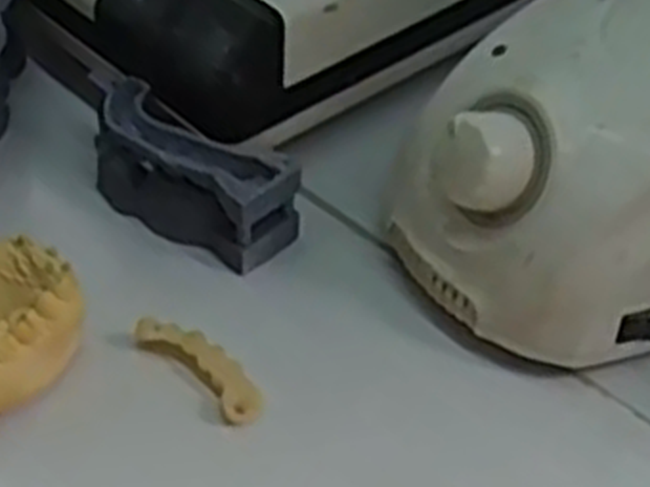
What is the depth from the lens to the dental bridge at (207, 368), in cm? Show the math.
Edges: (143, 317), (258, 417)
Real span parallel to the image plane ≈ 4.7 cm
Span in pixels = √((258 − 143)² + (417 − 317)²) = 152 px
Focal length ≈ 1160 px
Depth = focal length × real span / span in pixels = 1160 × 4.7 / 152 = 35.9 cm
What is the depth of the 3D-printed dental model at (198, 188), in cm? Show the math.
Edges: (99, 128), (298, 233)
Real span parallel to the image plane ≈ 7.8 cm
Span in pixels = √((298 − 99)² + (233 − 128)²) = 225 px
Depth = focal length × real span / span in pixels = 1160 × 7.8 / 225 = 40.2 cm
